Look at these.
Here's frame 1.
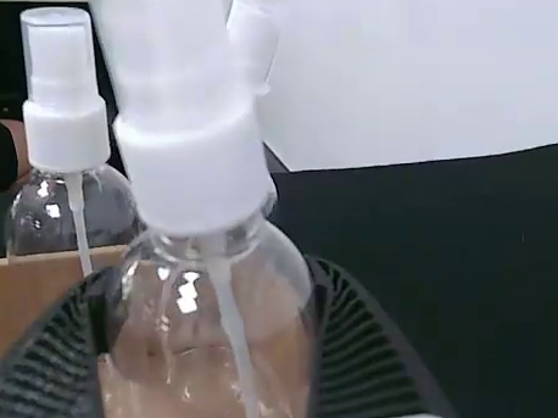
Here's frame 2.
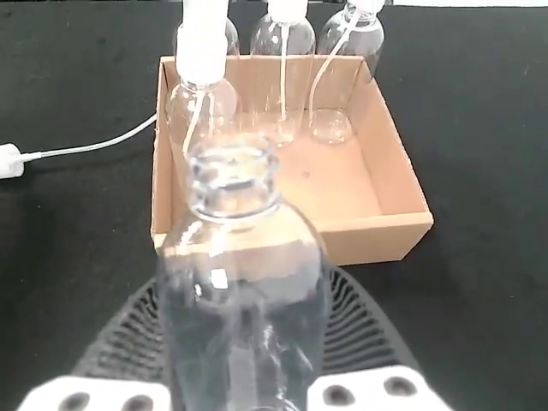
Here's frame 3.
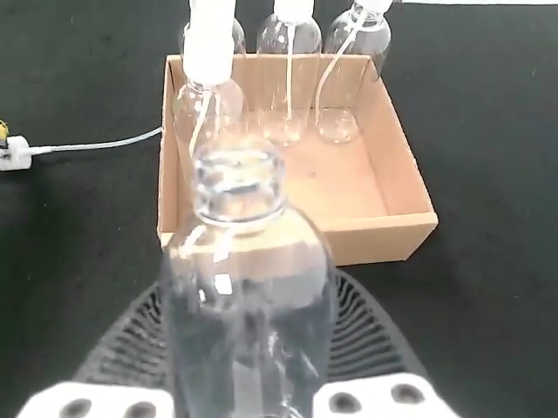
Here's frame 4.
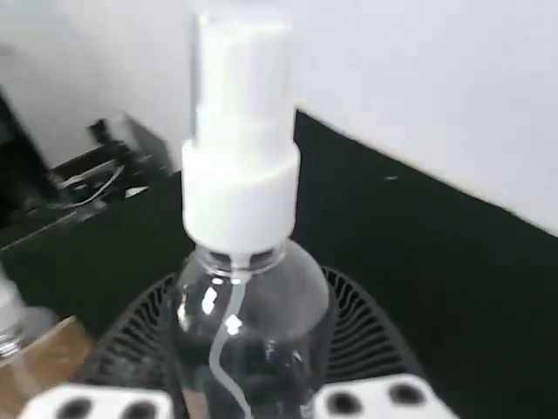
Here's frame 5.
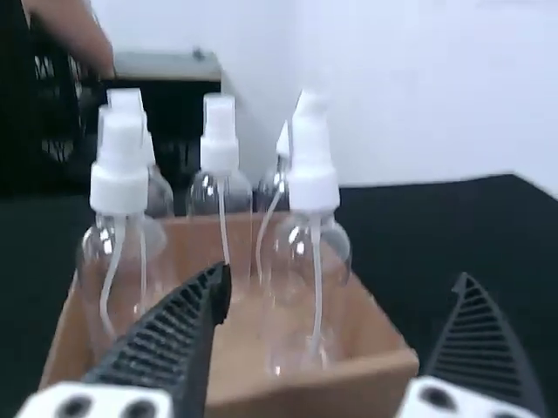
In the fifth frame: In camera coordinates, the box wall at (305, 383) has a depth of 6 inches.
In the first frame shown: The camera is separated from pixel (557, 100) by 22 inches.
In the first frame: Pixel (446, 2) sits 26 inches from the camera.
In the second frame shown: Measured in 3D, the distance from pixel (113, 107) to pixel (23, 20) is 5 inches.
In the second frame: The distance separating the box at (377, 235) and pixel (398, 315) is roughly 2 inches.
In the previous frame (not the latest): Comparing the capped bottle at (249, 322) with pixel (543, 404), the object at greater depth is pixel (543, 404).
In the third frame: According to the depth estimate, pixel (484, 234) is 11 inches from the camera.
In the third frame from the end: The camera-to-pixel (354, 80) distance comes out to 11 inches.
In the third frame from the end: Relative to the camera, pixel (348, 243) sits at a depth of 9 inches.
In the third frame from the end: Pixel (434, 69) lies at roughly 14 inches from the camera.
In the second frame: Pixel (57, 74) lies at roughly 12 inches from the camera.
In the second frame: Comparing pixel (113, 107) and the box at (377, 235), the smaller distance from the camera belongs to the box at (377, 235).
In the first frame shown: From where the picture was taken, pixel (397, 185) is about 15 inches away.
